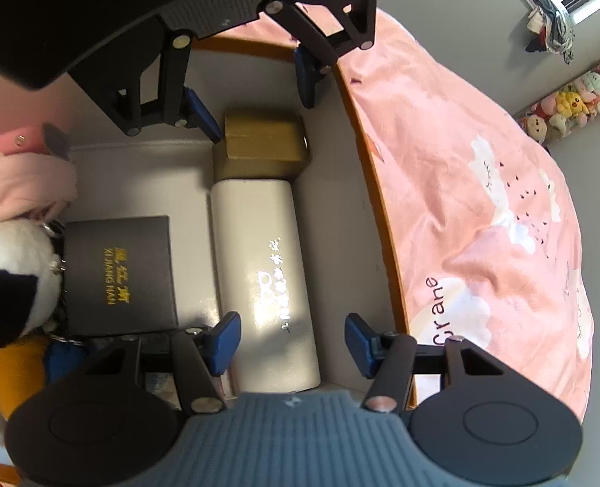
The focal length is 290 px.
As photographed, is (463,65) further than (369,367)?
Yes

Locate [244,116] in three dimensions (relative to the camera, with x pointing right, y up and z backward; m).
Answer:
(-0.042, 0.098, -0.212)

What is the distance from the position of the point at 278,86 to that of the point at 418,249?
234 millimetres

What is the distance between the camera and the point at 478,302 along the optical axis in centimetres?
29.9

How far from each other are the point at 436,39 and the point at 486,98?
0.855m

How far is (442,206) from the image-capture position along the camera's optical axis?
345 mm

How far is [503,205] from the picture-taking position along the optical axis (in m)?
0.439

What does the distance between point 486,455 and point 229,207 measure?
20.9 cm

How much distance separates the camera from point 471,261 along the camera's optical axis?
1.075ft

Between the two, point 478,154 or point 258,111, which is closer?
point 258,111

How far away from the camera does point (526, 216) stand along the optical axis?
0.484m

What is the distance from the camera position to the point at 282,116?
22.6 centimetres

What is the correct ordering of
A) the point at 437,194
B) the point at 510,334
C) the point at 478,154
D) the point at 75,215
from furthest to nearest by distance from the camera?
the point at 478,154 → the point at 437,194 → the point at 510,334 → the point at 75,215

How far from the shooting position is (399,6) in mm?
944

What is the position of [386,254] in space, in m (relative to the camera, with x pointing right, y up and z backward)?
(0.049, -0.006, -0.162)

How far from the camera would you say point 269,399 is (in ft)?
0.181

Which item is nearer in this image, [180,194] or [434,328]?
[180,194]

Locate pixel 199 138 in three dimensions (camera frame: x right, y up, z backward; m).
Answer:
(-0.084, 0.089, -0.231)

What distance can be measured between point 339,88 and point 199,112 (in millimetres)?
96

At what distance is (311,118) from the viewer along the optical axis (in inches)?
8.66

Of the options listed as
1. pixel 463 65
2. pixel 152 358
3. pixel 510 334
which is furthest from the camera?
pixel 463 65

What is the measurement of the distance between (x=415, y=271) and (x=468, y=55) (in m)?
1.479

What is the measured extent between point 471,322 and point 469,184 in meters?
0.193
